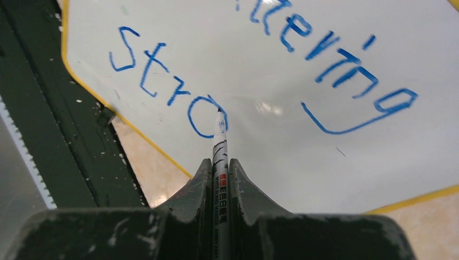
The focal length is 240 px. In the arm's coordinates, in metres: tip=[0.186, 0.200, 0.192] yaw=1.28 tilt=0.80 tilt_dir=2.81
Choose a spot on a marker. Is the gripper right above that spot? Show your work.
Marker: at (222, 224)
Where the gripper would land: (219, 137)
Gap right in the image: about -0.002 m
Gap up in the image: about -0.013 m
Image right, in the arm's axes = (cos(yaw), sin(yaw)) = (cos(1.28), sin(1.28)) = (0.287, 0.958)
Image up, in the arm's axes = (-sin(yaw), cos(yaw)) = (-0.958, 0.287)
Move = gap right * image right + gap up * image up = -0.002 * (0.287, 0.958) + (-0.013) * (-0.958, 0.287) = (0.012, -0.006) m
New position = tip + move = (0.186, 0.200) + (0.012, -0.006) = (0.198, 0.194) m
Length of the move = sqrt(0.012^2 + (-0.006)^2) = 0.013 m
Lined up (within 0.02 m)? 0.013 < 0.02, so yes
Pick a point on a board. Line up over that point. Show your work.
Board: at (329, 77)
Where the gripper would land: (219, 137)
Gap right in the image: about 0.074 m
Gap up in the image: about 0.058 m
Image right, in the arm's axes = (cos(yaw), sin(yaw)) = (cos(1.28), sin(1.28)) = (0.287, 0.958)
Image up, in the arm's axes = (-sin(yaw), cos(yaw)) = (-0.958, 0.287)
Move = gap right * image right + gap up * image up = 0.074 * (0.287, 0.958) + 0.058 * (-0.958, 0.287) = (-0.034, 0.088) m
New position = tip + move = (0.186, 0.200) + (-0.034, 0.088) = (0.152, 0.288) m
Length of the move = sqrt((-0.034)^2 + 0.088^2) = 0.094 m
Already lined up (within 0.02 m)? 0.094 >= 0.02, so no
